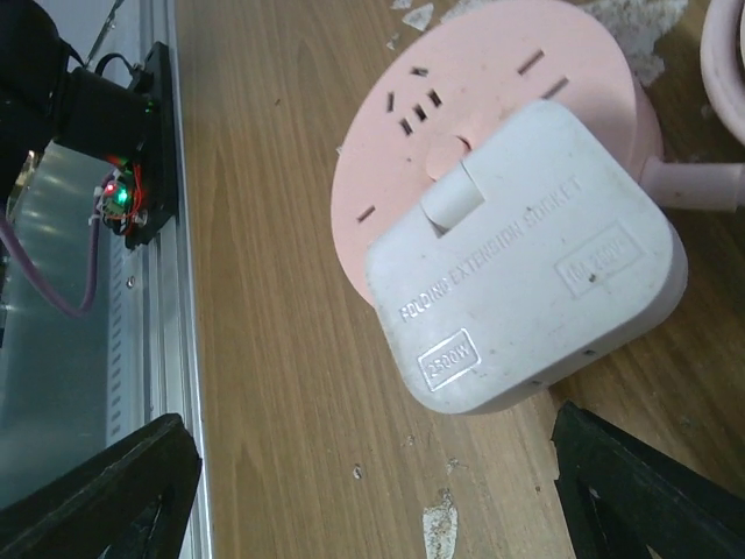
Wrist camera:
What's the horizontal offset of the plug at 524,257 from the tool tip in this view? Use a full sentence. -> The lateral offset of the plug at 524,257 from the gripper fingertips is 3.1 cm to the right.
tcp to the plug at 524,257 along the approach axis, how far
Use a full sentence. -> The forward offset of the plug at 524,257 from the gripper's fingertips along the gripper's axis is 1.5 cm.
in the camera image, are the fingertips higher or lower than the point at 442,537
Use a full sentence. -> The fingertips are higher in the camera image.
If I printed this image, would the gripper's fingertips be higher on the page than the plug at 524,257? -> No.
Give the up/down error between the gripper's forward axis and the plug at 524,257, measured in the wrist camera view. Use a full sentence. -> For the arm to point straight at the plug at 524,257, its up/down shift in the gripper's own frame is 3.4 cm up.
